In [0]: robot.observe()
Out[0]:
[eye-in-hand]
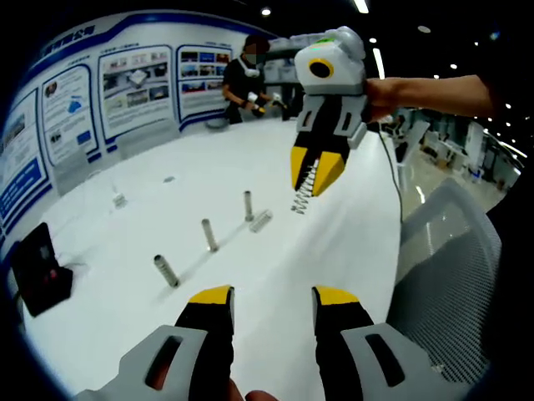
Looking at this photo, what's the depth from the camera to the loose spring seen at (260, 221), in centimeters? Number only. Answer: 31.6
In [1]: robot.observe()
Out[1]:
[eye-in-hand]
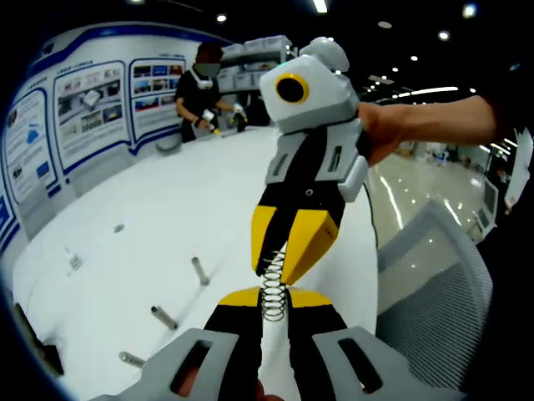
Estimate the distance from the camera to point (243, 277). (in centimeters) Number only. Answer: 26.5
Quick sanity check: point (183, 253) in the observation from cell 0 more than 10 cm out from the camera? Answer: Yes
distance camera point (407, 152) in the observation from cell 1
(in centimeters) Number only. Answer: 398.6
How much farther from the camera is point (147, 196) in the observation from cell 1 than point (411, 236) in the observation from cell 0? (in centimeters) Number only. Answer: 20.7
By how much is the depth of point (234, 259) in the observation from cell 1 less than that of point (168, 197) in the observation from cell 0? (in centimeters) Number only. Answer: 9.2
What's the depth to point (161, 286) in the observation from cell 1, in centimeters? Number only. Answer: 23.3
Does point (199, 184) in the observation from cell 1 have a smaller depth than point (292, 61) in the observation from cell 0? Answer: Yes
